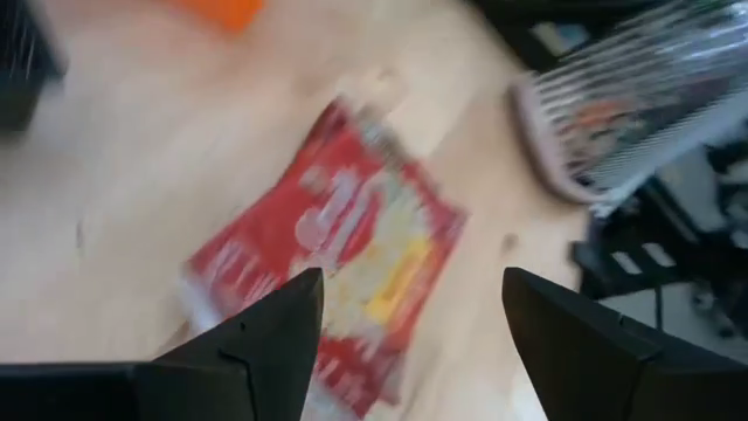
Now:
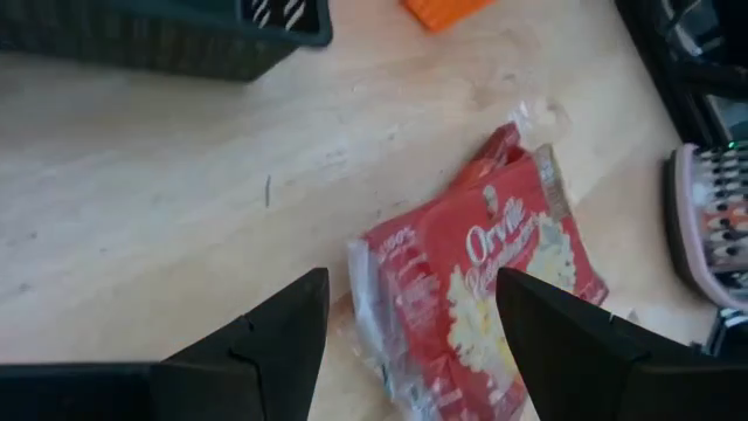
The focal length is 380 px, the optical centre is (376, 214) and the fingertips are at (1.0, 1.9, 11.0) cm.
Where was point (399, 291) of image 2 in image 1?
[241, 301]
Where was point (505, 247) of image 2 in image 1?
[345, 219]
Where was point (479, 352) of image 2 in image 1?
[343, 319]
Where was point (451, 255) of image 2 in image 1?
[285, 249]
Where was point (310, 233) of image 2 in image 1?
[140, 264]
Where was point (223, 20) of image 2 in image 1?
out of view
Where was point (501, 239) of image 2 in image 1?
[338, 213]
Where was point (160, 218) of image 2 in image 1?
out of view
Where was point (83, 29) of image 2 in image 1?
out of view
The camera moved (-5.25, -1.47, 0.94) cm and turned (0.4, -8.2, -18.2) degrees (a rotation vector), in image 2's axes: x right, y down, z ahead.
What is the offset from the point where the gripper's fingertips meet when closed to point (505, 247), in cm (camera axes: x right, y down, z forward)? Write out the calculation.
Match in image 1: (345, 219)
Lens distortion: small
Corrected for the turn = (345, 219) rotated by (-0.4, 8.2, 18.2) degrees = (398, 220)
Shift in x = 398 − 505 = -107 px
Pixels from centre = 398 − 376 = 22 px
Depth = (focal length × move right − pixels from centre × move ahead) / shift = (380 × (-5.25) − 22 × 0.94) / (-107) = (-1995 − 20.68) / (-107) = -2015.68 / (-107) = 18.8 cm
Right of the camera = (x − centre x) × depth / focal length = (505 − 376) × 18.8 / 380 = 6.4 cm
Down from the camera = (y − centre y) × depth / focal length = (247 − 214) × 18.8 / 380 = 1.6 cm
Offset = (right, down, depth) − fingertips = (6.4, 1.6, 18.8) − (1.0, 1.9, 11.0) = (5.4, -0.3, 7.8) cm
Between the fingers? no
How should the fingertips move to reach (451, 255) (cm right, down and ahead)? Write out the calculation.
Match in image 1: (285, 249)
Lens distortion: small
Corrected for the turn = (285, 249) rotated by (-0.4, 8.2, 18.2) degrees = (333, 230)
Shift in x = 333 − 451 = -118 px
Pixels from centre = 333 − 376 = -43 px
Depth = (focal length × move right − pixels from centre × move ahead) / shift = (380 × (-5.25) − (-43) × 0.94) / (-118) = (-1995 − (-40.42)) / (-118) = -1954.58 / (-118) = 16.6 cm
Right of the camera = (x − centre x) × depth / focal length = (451 − 376) × 16.6 / 380 = 3.3 cm
Down from the camera = (y − centre y) × depth / focal length = (255 − 214) × 16.6 / 380 = 1.8 cm
Offset = (right, down, depth) − fingertips = (3.3, 1.8, 16.6) − (1.0, 1.9, 11.0) = (2.3, -0.1, 5.6) cm
Between the fingers? no
